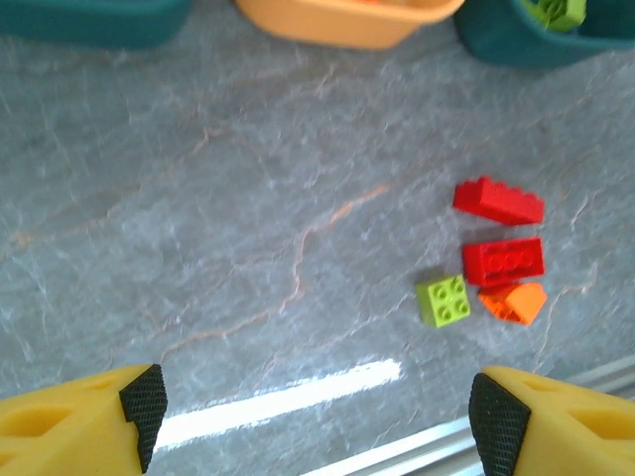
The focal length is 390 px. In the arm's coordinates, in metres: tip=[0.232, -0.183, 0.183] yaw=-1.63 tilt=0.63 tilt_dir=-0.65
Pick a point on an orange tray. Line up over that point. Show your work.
Orange tray: pixel (347, 24)
Where the gripper would land: (221, 308)
Gap right in the image: about 0.072 m
Gap up in the image: about 0.179 m
Image right, in the arm's axes = (cos(yaw), sin(yaw)) = (cos(-1.63), sin(-1.63)) = (-0.059, -0.998)
Image up, in the arm's axes = (-sin(yaw), cos(yaw)) = (0.998, -0.059)
Move = gap right * image right + gap up * image up = 0.072 * (-0.059, -0.998) + 0.179 * (0.998, -0.059) = (0.174, -0.082) m
Target = tip + move = (0.232, -0.183) + (0.174, -0.082) = (0.406, -0.265) m
Distance to move = sqrt(0.174^2 + (-0.082)^2) = 0.192 m
Lined up to begin with (within 0.02 m)? 0.192 >= 0.02, so no
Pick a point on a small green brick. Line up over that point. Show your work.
Small green brick: pixel (444, 304)
Where the gripper would land: (221, 308)
Gap right in the image: about 0.159 m
Gap up in the image: about -0.004 m
Image right, in the arm's axes = (cos(yaw), sin(yaw)) = (cos(-1.63), sin(-1.63)) = (-0.059, -0.998)
Image up, in the arm's axes = (-sin(yaw), cos(yaw)) = (0.998, -0.059)
Move = gap right * image right + gap up * image up = 0.159 * (-0.059, -0.998) + (-0.004) * (0.998, -0.059) = (-0.013, -0.158) m
Target = tip + move = (0.232, -0.183) + (-0.013, -0.158) = (0.219, -0.341) m
Distance to move = sqrt((-0.013)^2 + (-0.158)^2) = 0.159 m
Lined up to begin with (within 0.02 m)? 0.159 >= 0.02, so no
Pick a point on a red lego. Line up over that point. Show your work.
Red lego: pixel (488, 198)
Where the gripper would land: (221, 308)
Gap right in the image: about 0.191 m
Gap up in the image: about 0.074 m
Image right, in the arm's axes = (cos(yaw), sin(yaw)) = (cos(-1.63), sin(-1.63)) = (-0.059, -0.998)
Image up, in the arm's axes = (-sin(yaw), cos(yaw)) = (0.998, -0.059)
Move = gap right * image right + gap up * image up = 0.191 * (-0.059, -0.998) + 0.074 * (0.998, -0.059) = (0.063, -0.195) m
Target = tip + move = (0.232, -0.183) + (0.063, -0.195) = (0.295, -0.378) m
Distance to move = sqrt(0.063^2 + (-0.195)^2) = 0.205 m
Lined up to begin with (within 0.02 m)? 0.205 >= 0.02, so no
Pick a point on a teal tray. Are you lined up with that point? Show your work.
Teal tray: pixel (102, 24)
Where the gripper would land: (221, 308)
Gap right in the image: about -0.066 m
Gap up in the image: about 0.153 m
Image right, in the arm's axes = (cos(yaw), sin(yaw)) = (cos(-1.63), sin(-1.63)) = (-0.059, -0.998)
Image up, in the arm's axes = (-sin(yaw), cos(yaw)) = (0.998, -0.059)
Move = gap right * image right + gap up * image up = -0.066 * (-0.059, -0.998) + 0.153 * (0.998, -0.059) = (0.157, 0.057) m
Target = tip + move = (0.232, -0.183) + (0.157, 0.057) = (0.389, -0.126) m
Distance to move = sqrt(0.157^2 + 0.057^2) = 0.167 m
Lined up (within 0.02 m)? 0.167 >= 0.02, so no
